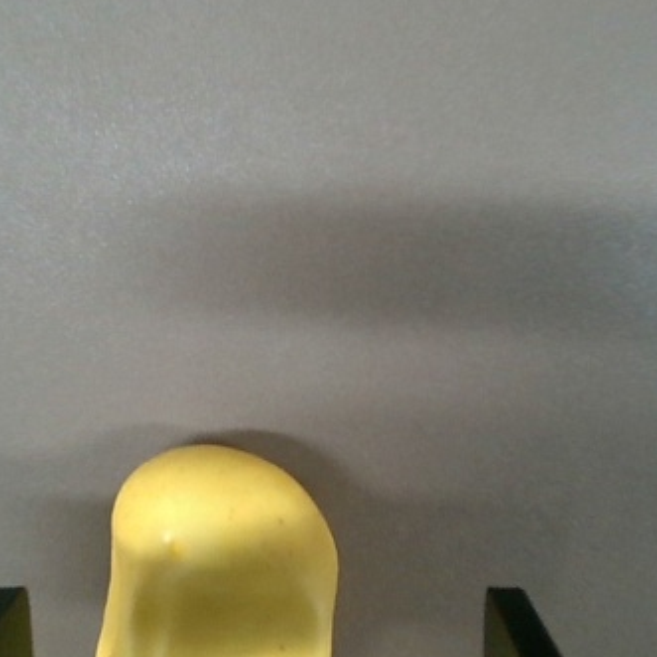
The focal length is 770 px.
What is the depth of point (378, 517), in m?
0.19
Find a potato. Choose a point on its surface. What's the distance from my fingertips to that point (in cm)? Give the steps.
Where the fingertips would meet: at (259, 638), depth ≈ 16.4 cm
Potato: at (215, 628), depth ≈ 15.5 cm
Ahead = object depth - fingertip depth = 15.5 - 16.4 = -0.9 cm
Right of the fingertips ≈ -0.8 cm
Down from the fingertips ≈ -0.6 cm
Straight-line distance = √(ahead² + right² + down²) = √((-0.9)² + (-0.8)² + (-0.6)²) = 1.3 cm
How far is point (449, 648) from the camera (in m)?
0.20
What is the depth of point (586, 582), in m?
0.20
